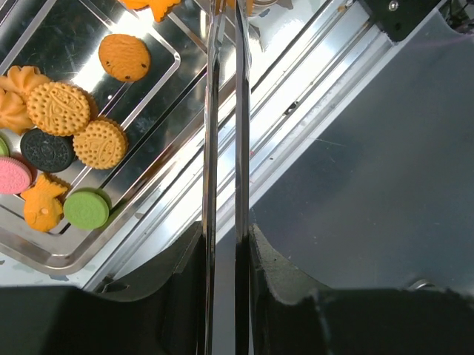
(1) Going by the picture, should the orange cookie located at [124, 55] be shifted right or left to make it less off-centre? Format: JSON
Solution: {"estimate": "right"}
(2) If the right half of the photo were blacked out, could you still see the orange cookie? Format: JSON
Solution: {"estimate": "yes"}
